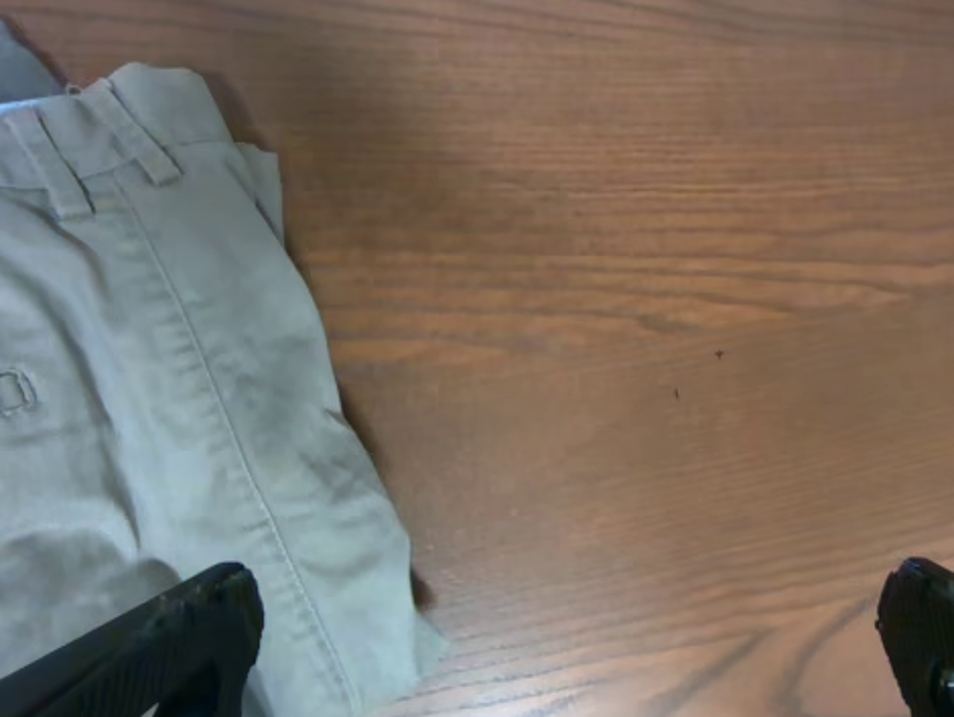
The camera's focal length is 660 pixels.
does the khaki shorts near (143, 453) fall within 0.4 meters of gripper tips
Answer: yes
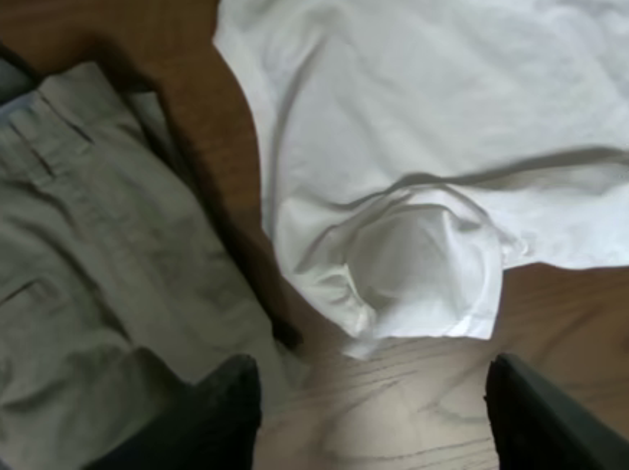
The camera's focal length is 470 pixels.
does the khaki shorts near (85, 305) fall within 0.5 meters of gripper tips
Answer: yes
